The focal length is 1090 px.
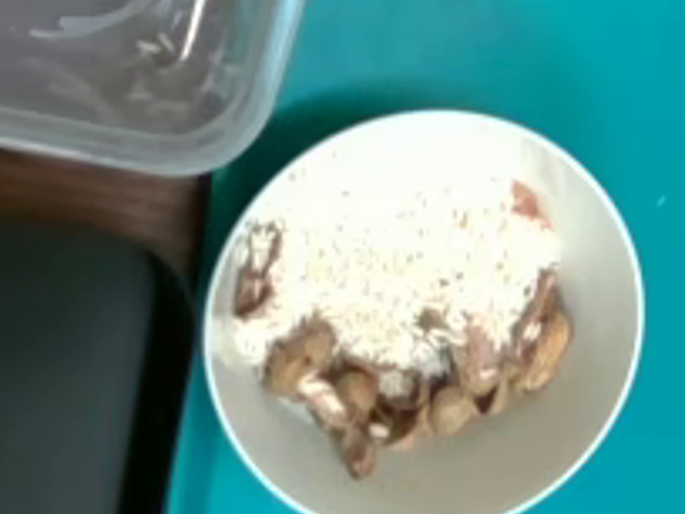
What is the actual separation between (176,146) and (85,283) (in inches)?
4.51

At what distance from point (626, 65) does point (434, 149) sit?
6.8cm

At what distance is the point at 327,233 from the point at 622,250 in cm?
8.2

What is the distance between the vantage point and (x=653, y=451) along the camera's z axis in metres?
0.366

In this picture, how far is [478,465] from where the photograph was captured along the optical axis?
0.320 m

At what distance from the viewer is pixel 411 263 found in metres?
0.315

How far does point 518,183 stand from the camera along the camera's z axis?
317 millimetres

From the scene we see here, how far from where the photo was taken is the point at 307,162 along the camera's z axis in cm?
29.9

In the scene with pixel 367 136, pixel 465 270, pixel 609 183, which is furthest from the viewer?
pixel 609 183

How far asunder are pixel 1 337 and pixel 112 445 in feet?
0.154

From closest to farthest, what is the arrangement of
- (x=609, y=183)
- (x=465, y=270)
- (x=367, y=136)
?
(x=367, y=136) → (x=465, y=270) → (x=609, y=183)

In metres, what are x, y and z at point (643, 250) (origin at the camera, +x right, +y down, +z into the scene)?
(0.094, -0.002, 0.347)

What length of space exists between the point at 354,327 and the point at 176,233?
0.059m

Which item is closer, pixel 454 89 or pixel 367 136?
pixel 367 136

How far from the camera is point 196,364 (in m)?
0.323

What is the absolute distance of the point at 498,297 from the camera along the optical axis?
12.66 inches

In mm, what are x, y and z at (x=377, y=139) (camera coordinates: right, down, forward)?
(10, -33, 308)

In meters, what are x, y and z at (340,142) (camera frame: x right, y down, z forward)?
(-0.001, -0.031, 0.291)

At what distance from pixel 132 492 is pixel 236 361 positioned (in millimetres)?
60

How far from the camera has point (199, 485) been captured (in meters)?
0.336

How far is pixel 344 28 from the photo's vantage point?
31.3cm

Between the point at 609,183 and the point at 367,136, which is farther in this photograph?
the point at 609,183
